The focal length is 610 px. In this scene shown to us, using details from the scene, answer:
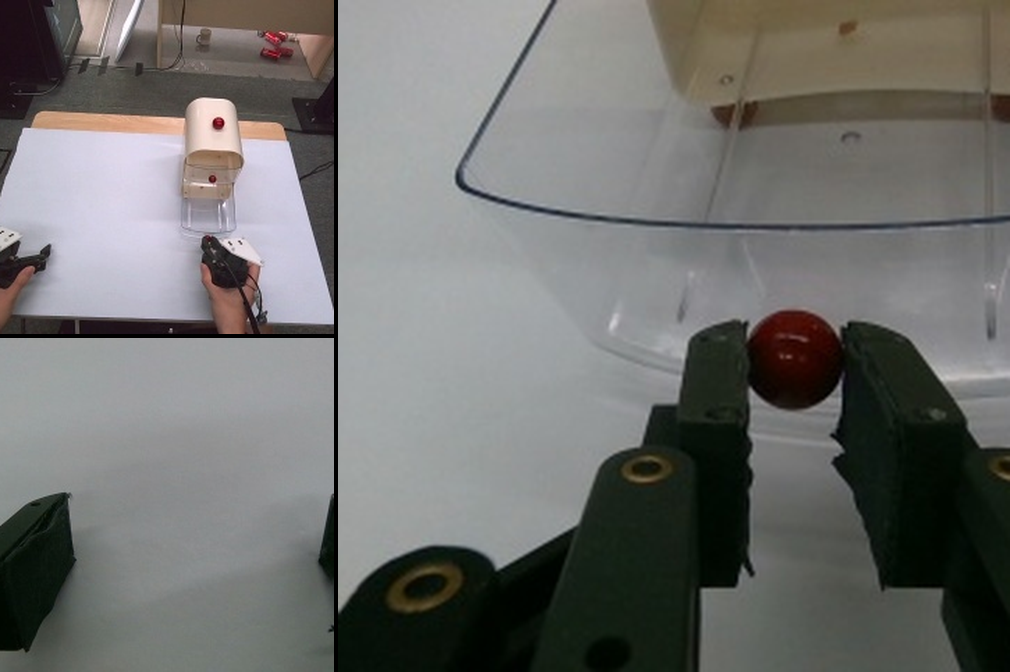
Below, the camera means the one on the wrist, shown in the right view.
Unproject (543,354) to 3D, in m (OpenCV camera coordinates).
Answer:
(-0.037, 0.005, 0.180)

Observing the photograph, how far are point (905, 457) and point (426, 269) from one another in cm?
18.9

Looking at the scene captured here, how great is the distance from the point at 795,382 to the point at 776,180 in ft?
0.399

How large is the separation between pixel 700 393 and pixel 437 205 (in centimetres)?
19.5

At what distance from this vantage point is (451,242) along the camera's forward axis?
0.225 meters

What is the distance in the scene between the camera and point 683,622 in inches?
1.95

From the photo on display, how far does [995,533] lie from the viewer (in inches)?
2.32

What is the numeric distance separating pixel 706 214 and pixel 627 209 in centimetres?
2.9

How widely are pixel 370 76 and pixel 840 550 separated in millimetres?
338

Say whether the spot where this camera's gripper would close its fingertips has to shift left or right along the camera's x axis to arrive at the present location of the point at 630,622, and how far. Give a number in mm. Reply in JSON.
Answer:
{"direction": "left", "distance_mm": 26}

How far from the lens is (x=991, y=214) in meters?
0.165

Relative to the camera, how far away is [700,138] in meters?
0.224

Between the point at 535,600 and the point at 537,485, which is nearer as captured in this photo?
the point at 535,600

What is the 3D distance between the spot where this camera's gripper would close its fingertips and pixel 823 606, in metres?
0.046

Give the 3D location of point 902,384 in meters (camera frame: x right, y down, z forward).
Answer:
(0.031, 0.007, 0.078)

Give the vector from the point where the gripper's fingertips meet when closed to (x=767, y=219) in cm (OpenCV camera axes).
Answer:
(0.8, -4.5, 7.9)

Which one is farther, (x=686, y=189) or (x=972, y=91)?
(x=686, y=189)

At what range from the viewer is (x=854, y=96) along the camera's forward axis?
19.1 cm

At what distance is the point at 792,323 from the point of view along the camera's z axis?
0.313 ft

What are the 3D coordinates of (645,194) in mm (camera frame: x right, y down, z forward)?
(-10, -49, 212)

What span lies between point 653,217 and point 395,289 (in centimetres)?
9.1

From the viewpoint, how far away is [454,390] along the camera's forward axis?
18.1 centimetres

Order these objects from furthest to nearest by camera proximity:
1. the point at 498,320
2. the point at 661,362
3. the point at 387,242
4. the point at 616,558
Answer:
the point at 387,242 → the point at 498,320 → the point at 661,362 → the point at 616,558

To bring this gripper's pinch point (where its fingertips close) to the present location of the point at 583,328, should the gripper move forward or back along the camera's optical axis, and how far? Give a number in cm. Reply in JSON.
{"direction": "forward", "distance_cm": 6.6}

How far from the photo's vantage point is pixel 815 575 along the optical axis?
12.1cm

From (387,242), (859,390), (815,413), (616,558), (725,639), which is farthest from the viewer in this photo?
(387,242)
